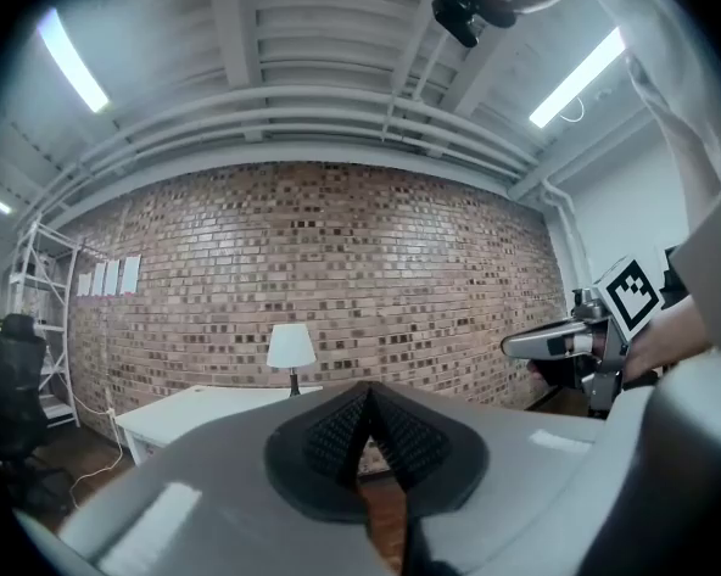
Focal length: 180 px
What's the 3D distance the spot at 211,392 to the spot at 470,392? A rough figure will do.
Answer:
1.7 metres
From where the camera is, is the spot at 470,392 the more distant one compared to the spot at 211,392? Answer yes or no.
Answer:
yes
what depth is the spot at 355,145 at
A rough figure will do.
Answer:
I'd estimate 1.4 metres.
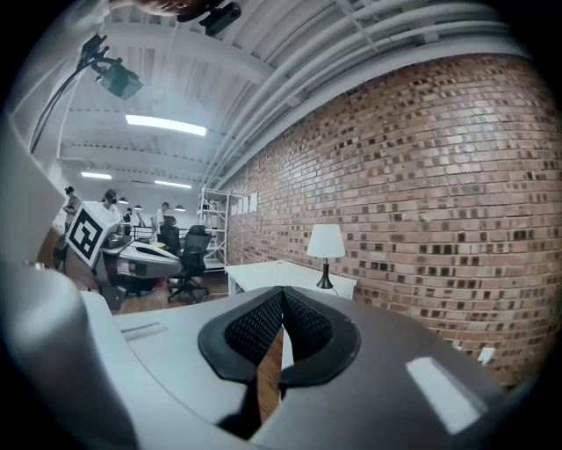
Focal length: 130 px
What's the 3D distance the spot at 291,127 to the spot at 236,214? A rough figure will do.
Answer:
1.8 metres
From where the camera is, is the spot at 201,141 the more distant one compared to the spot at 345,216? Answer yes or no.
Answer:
yes
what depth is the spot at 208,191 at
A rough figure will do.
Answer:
I'd estimate 2.7 metres.
